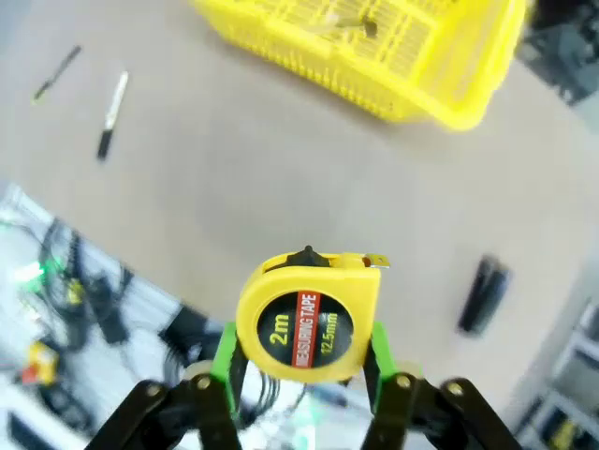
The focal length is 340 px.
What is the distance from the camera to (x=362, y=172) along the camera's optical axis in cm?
45.5

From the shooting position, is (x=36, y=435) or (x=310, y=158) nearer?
(x=310, y=158)

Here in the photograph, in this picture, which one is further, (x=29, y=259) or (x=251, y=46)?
(x=29, y=259)

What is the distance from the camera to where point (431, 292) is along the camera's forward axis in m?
0.477

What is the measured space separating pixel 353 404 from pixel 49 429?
0.762 m

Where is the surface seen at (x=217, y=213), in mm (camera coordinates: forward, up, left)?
(460, 27, 112)

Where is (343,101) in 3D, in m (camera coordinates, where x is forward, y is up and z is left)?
(0.442, 0.180, -0.062)

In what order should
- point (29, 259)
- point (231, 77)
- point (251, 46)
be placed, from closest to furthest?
point (251, 46) < point (231, 77) < point (29, 259)

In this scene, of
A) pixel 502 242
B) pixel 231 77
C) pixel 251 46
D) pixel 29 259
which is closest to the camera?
pixel 251 46

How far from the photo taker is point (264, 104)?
442 millimetres

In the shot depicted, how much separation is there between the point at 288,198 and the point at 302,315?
0.348 metres

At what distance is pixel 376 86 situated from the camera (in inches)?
11.74

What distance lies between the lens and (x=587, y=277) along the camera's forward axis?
1.411 meters

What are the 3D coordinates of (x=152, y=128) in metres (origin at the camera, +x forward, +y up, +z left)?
(0.443, 0.149, 0.212)

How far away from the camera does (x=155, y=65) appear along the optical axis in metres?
0.431

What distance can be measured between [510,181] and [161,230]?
0.535 meters

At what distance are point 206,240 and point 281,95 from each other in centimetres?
22.6

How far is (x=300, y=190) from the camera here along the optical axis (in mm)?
457

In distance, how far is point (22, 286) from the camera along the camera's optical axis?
1.774 ft

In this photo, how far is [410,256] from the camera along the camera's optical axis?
0.470 meters

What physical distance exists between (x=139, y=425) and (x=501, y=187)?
0.538 m

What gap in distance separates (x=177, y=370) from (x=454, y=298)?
533mm

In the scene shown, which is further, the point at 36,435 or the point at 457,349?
the point at 36,435
